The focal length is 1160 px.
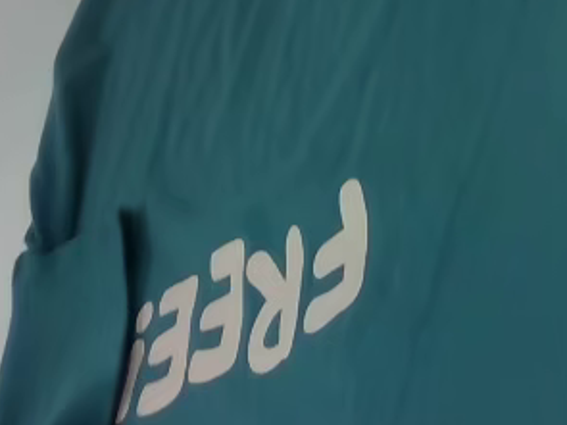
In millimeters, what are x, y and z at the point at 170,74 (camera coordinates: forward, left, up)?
(602, 57, 71)

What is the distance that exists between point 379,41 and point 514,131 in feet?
0.342

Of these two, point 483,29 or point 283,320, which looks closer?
point 483,29

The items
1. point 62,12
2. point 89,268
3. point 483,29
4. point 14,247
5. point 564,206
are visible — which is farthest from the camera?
point 62,12

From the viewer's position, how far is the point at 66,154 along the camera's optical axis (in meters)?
0.669

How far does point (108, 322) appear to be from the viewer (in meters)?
0.549

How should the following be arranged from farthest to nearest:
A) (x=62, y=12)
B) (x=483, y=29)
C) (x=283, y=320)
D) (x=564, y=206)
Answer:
(x=62, y=12) → (x=283, y=320) → (x=483, y=29) → (x=564, y=206)

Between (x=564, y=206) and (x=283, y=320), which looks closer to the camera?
(x=564, y=206)

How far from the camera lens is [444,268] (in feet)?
1.119

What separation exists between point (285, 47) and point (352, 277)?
145 millimetres

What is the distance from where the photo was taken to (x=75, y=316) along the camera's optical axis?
57.5cm

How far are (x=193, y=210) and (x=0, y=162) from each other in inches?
13.70

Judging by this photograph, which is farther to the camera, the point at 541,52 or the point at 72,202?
the point at 72,202

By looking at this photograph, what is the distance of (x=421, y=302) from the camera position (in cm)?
34.5

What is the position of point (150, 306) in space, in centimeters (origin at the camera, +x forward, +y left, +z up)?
(52.2, 5.7, -4.1)

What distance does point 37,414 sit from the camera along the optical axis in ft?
1.860

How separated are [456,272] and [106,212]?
28.9 centimetres

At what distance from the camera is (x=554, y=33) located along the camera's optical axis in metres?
0.330

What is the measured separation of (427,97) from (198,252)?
6.08 inches

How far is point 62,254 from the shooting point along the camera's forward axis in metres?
0.608

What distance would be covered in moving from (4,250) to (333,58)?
362mm

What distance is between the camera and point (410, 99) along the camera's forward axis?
15.34 inches

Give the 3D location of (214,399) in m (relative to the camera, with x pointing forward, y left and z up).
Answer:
(0.441, 0.025, -0.069)
